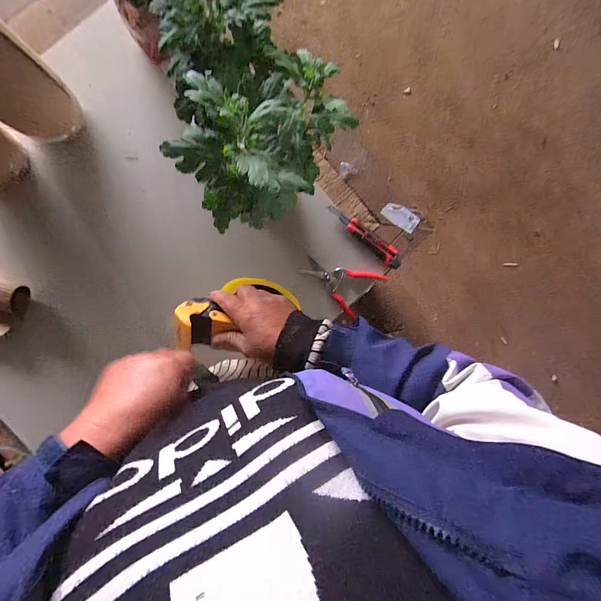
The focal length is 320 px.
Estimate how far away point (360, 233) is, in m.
0.67
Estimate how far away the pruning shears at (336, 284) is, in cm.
68.4
